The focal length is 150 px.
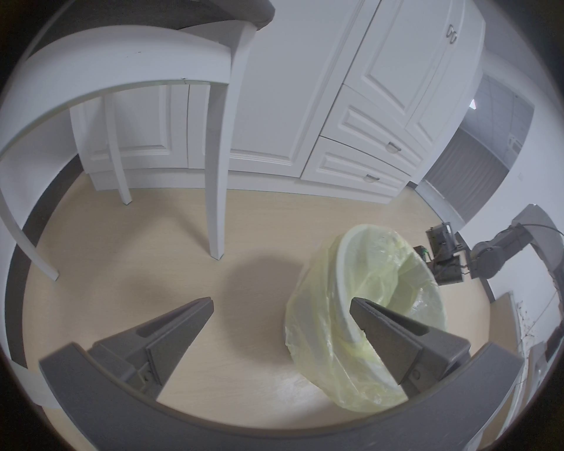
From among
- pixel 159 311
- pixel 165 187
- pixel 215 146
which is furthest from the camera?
pixel 165 187

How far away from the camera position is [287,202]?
0.605 metres

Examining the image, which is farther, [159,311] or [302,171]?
[302,171]

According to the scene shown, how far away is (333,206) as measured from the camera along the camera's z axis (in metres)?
0.692

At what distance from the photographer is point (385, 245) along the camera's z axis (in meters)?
0.220

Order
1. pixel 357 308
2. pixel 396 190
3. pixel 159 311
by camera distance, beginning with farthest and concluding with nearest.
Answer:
pixel 396 190
pixel 159 311
pixel 357 308

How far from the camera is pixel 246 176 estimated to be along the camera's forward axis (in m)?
0.523

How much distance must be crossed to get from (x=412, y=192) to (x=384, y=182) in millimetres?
1655

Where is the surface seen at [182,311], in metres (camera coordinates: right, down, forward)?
(-0.054, 0.046, 0.067)

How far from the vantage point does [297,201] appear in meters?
0.625

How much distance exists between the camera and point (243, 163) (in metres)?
0.471

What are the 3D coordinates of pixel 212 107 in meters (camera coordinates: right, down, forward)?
(-0.074, -0.129, 0.131)

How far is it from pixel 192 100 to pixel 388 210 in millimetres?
1169

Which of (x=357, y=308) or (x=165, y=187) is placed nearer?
(x=357, y=308)

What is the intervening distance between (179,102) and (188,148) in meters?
0.135

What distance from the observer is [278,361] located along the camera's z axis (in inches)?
9.59

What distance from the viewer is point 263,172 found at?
52.1 centimetres

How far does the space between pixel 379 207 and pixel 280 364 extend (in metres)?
0.988

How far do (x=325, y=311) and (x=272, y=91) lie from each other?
480 mm

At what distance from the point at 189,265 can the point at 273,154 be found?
1.358ft

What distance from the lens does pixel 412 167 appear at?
2.290 ft

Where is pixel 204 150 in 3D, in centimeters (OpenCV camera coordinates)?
(-23.2, -22.6, 39.9)

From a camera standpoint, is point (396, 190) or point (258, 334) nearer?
point (258, 334)
